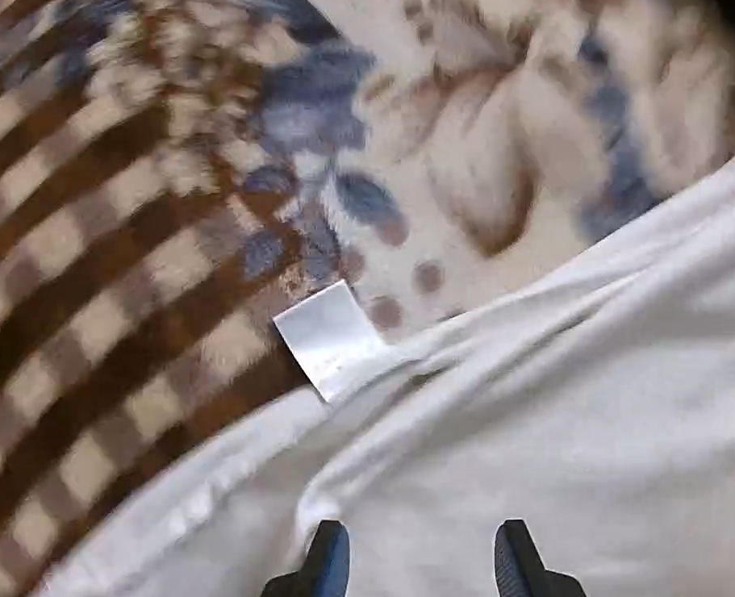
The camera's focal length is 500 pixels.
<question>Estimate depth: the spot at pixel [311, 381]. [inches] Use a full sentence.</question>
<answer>The distance from the camera to the spot at pixel [311, 381] is 6.4 inches.</answer>
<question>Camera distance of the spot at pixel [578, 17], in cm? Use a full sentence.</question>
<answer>The spot at pixel [578, 17] has a depth from the camera of 22.3 centimeters.</answer>
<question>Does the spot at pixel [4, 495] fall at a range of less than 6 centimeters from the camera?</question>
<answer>nope</answer>
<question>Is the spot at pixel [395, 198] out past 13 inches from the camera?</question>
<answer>nope</answer>
